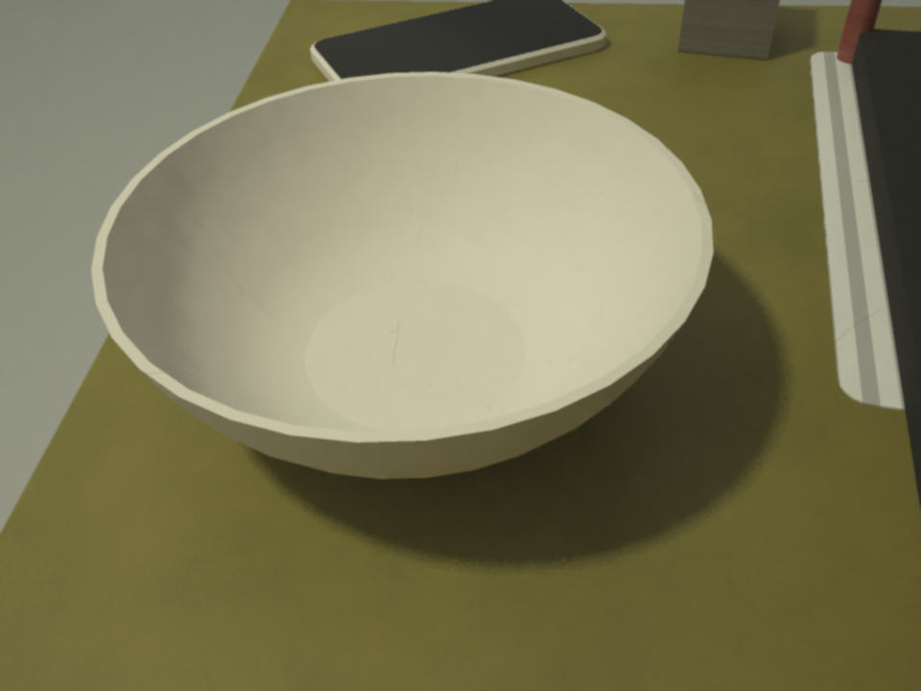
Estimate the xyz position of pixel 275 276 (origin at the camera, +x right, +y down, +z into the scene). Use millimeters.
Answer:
(-64, -24, 324)

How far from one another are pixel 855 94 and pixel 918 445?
0.738 feet

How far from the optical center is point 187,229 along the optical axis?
30.4 cm

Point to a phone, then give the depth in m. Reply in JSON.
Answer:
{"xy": [463, 41], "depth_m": 0.467}

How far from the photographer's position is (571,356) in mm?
297

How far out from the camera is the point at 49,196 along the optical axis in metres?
1.801

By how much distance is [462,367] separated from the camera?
30.2 cm

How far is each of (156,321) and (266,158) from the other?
3.23 inches

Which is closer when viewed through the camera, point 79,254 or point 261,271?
point 261,271

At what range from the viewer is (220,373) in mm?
281

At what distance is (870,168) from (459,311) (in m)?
0.189

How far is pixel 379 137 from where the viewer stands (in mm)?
341

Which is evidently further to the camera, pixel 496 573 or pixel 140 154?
pixel 140 154

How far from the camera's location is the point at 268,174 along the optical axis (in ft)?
1.076

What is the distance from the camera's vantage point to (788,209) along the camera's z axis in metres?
0.368

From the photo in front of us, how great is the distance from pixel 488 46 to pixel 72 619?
1.090 feet

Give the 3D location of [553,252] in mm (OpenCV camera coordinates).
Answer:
(32, -32, 326)

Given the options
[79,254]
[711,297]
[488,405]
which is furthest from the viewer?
[79,254]
